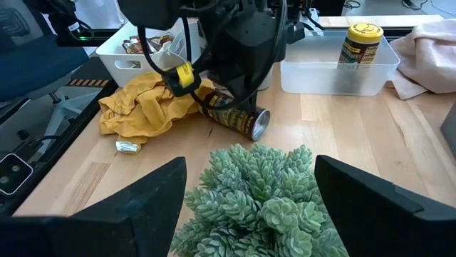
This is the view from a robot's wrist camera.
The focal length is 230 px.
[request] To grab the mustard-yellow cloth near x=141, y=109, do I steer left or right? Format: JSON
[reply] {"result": "left"}
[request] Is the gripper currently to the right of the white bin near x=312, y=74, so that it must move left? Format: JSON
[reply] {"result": false}
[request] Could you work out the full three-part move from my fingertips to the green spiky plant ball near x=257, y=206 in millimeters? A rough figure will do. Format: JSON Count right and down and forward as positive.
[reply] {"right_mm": 9, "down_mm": 43, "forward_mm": 26}
